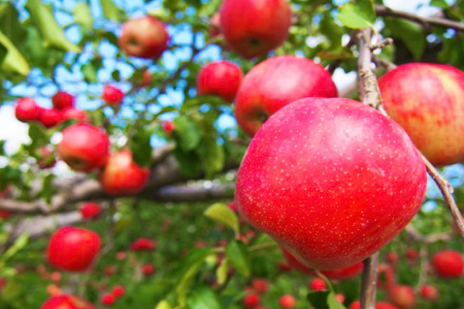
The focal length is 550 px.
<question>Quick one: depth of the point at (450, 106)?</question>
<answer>It's roughly 12.2 in from the lens.</answer>
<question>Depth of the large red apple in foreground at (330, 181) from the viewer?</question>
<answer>Its depth is about 9.8 in.</answer>
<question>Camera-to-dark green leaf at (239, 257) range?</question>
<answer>Somewhere near 14.2 in.</answer>
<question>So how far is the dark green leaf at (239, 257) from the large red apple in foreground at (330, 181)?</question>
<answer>That's roughly 5.2 in.</answer>
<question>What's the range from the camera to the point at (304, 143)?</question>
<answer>Approximately 10.0 in.</answer>
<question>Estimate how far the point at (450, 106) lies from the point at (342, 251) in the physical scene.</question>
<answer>Roughly 4.5 in in a straight line.</answer>
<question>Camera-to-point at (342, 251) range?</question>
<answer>I'd say 10.1 in.</answer>
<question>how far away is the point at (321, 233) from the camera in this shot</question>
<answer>The point at (321, 233) sits about 10.0 in away.</answer>
